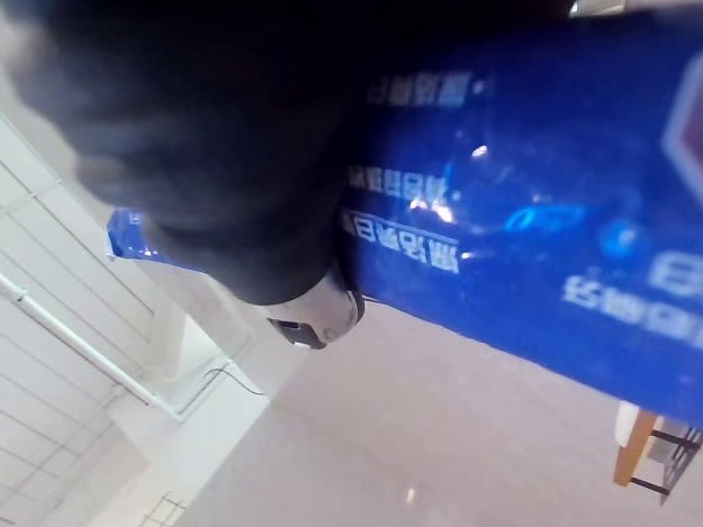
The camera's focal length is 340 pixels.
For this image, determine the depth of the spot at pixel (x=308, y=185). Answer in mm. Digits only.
61

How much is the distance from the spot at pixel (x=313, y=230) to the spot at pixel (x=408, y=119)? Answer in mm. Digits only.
27

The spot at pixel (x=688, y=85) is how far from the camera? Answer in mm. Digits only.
44

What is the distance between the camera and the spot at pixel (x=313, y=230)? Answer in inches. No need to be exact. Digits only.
3

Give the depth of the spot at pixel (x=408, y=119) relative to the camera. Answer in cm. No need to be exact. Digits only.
6

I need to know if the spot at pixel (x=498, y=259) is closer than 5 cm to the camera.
nope

